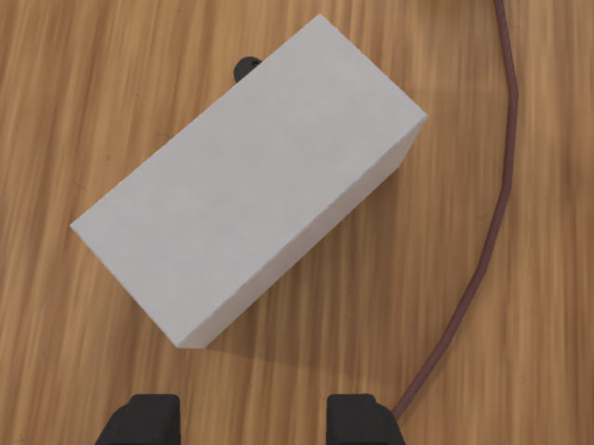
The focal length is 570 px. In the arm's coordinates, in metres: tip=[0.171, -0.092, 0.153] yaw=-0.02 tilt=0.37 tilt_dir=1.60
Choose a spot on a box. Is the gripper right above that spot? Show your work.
Box: pixel (251, 184)
Going straight down, the gripper lands at: (276, 387)
Gap right in the image ≈ -0.009 m
Gap up in the image ≈ 0.086 m
Image right, in the arm's axes = (cos(yaw), sin(yaw)) = (cos(-0.02), sin(-0.02)) = (1.000, -0.020)
Image up, in the arm's axes = (-sin(yaw), cos(yaw)) = (0.020, 1.000)
Move = gap right × image right + gap up × image up = -0.009 × (1.000, -0.020) + 0.086 × (0.020, 1.000) = (-0.007, 0.086) m
Goal = tip + move = (0.171, -0.092) + (-0.007, 0.086) = (0.164, -0.006) m
Length of the move = √((-0.007)² + 0.086²) = 0.086 m
Lined up (within 0.02 m)? 0.086 ≥ 0.02, so no
